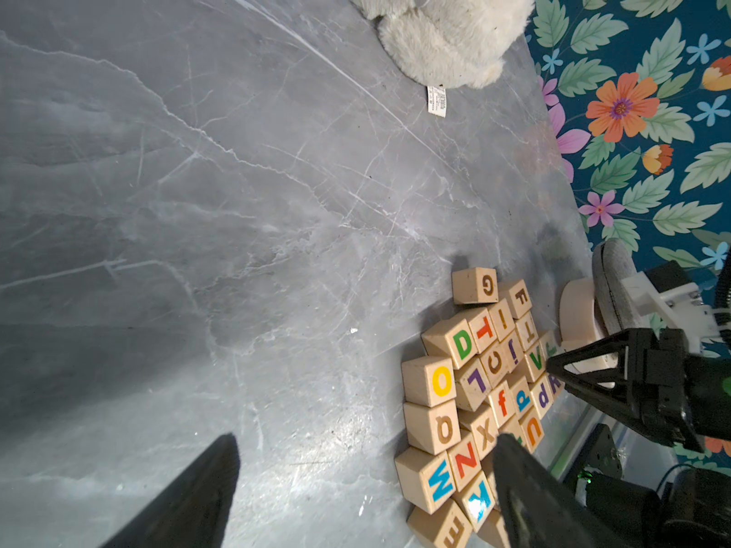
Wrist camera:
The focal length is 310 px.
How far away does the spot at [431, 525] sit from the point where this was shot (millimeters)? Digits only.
215
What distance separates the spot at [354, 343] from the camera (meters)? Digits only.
0.228
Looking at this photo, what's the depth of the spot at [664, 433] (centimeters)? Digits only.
23.7
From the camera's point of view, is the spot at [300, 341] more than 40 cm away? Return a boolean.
false
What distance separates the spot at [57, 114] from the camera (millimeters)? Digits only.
159
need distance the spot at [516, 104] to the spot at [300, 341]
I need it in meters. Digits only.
0.432
